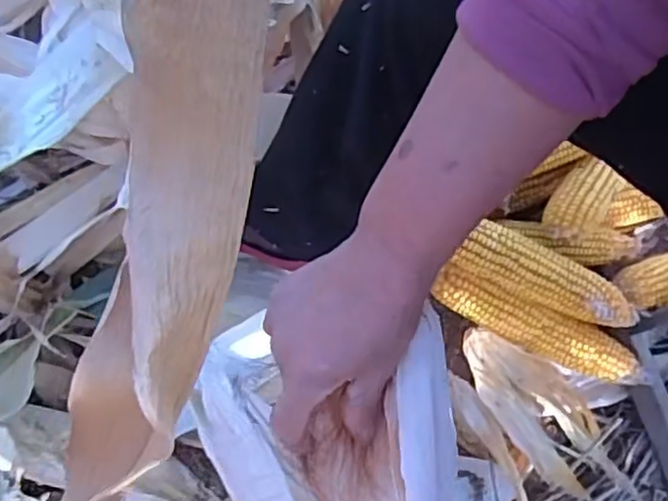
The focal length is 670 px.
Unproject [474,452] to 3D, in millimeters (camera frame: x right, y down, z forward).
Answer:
(150, 216, 720)

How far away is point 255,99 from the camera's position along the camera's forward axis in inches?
8.59

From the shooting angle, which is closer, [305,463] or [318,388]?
[318,388]

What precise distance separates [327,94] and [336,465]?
0.281 metres

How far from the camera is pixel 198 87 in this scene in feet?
0.680

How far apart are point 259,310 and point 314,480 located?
1.055 feet

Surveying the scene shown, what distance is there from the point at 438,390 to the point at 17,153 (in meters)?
0.439

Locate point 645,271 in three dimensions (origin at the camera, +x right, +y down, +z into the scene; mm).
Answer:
(337, 22, 716)

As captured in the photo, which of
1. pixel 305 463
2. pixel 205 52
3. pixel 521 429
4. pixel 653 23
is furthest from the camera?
pixel 521 429

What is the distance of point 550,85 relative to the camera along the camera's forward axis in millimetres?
337

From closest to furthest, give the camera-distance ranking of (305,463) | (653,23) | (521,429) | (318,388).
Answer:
(653,23)
(318,388)
(305,463)
(521,429)

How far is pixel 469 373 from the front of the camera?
2.329 ft

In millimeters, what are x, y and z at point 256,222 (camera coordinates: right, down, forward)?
(-78, -29, 683)

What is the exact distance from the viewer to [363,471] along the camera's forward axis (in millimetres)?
404

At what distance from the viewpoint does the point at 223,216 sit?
0.238 metres

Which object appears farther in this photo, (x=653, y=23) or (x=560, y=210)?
(x=560, y=210)

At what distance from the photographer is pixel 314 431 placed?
430 mm

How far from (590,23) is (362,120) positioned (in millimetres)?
219

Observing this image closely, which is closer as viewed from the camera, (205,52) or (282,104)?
(205,52)

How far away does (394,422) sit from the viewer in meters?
0.398

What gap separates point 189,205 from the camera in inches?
9.10

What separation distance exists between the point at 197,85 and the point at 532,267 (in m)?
0.526

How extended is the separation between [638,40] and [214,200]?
232mm
